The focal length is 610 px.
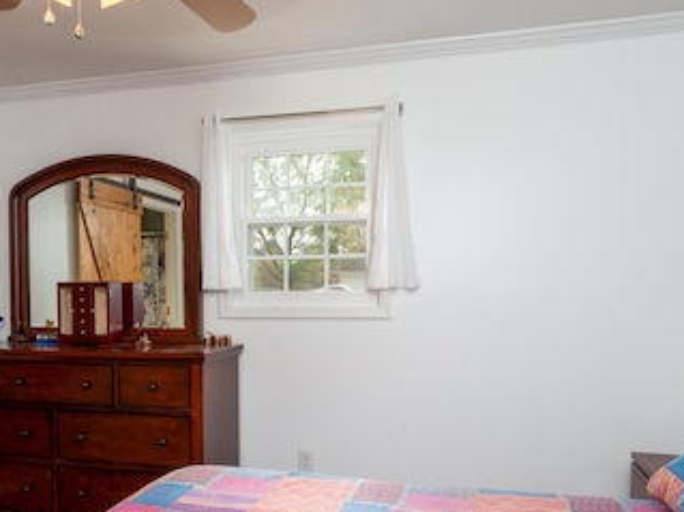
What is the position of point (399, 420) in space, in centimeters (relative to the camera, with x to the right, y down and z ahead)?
(28, 83, 298)

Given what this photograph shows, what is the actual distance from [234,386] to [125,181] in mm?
1296

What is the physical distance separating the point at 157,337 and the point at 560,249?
2103mm

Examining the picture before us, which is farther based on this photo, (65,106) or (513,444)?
(65,106)

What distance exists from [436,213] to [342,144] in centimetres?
60

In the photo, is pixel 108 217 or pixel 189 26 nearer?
pixel 189 26

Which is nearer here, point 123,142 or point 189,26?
point 189,26

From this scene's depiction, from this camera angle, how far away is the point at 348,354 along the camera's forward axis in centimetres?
306

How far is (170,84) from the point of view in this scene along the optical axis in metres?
3.31

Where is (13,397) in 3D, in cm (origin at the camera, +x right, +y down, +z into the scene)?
(-163, 70, 287)

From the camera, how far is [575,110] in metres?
2.94

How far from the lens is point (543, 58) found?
298 cm

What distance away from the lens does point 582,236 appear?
2910 millimetres

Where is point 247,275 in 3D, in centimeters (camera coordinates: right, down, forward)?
(-51, 11, 324)

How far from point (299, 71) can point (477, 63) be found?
87 centimetres

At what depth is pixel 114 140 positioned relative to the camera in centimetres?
338

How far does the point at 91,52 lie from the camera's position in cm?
297

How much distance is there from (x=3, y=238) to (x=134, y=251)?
0.86 m

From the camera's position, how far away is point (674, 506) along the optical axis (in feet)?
4.65

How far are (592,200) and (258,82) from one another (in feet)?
5.71

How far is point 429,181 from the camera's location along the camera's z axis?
3.05 metres
